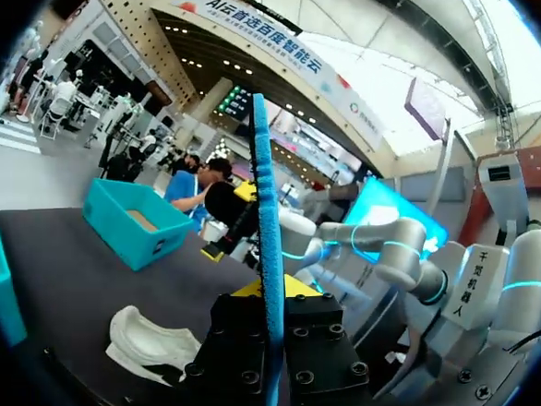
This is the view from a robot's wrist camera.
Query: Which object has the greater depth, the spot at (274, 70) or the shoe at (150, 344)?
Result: The spot at (274, 70)
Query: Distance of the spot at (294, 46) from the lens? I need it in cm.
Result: 494.7 cm
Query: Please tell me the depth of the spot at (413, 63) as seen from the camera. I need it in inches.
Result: 120.7 in
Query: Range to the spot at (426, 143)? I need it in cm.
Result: 399.7 cm
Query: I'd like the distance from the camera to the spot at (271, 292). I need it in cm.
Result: 6.7 cm
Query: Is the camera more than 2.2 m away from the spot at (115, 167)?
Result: No
